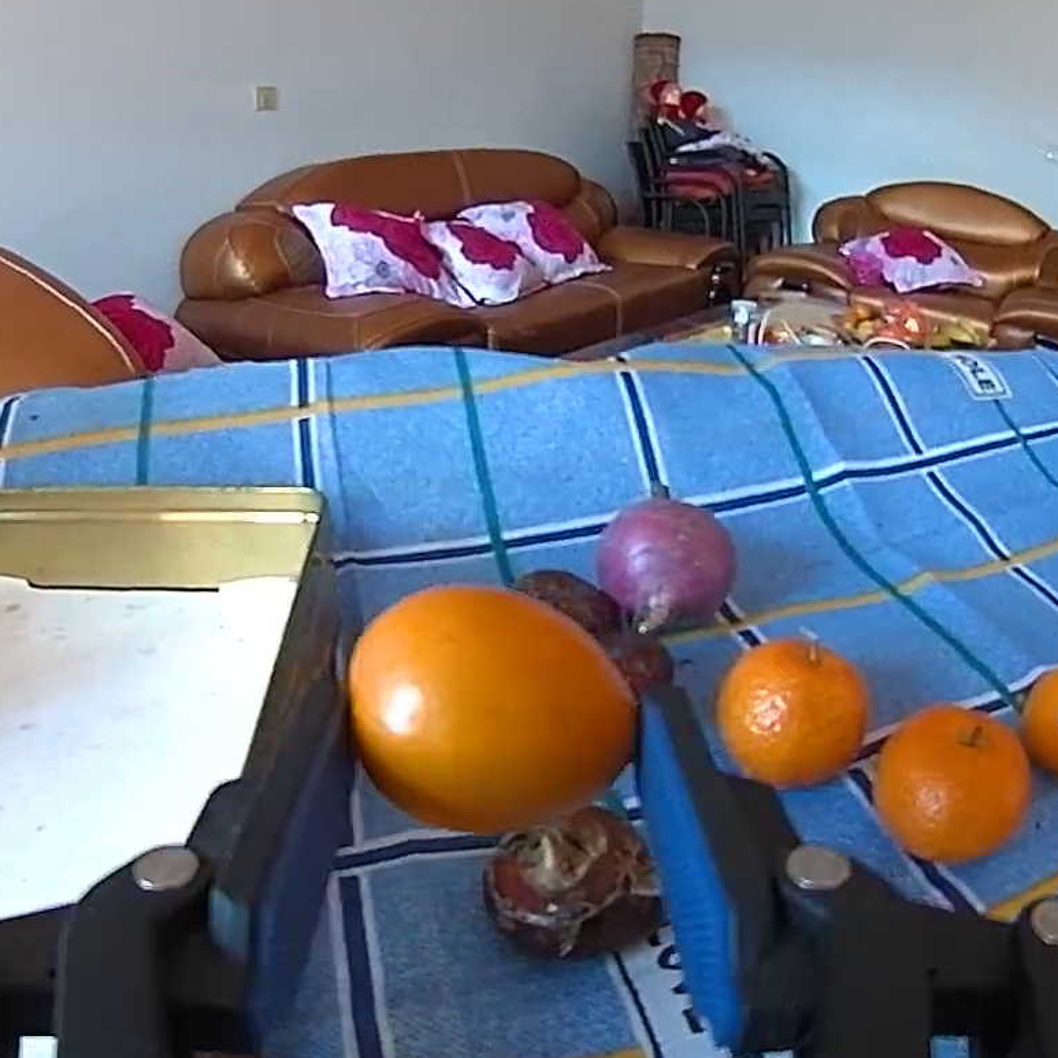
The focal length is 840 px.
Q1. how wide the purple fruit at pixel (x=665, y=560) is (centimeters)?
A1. 5.1 cm

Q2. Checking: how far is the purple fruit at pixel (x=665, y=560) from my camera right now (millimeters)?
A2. 290 mm

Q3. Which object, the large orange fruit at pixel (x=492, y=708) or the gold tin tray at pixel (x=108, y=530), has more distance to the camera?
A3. the gold tin tray

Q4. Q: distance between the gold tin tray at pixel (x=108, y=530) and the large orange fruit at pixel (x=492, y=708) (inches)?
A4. 10.4 in

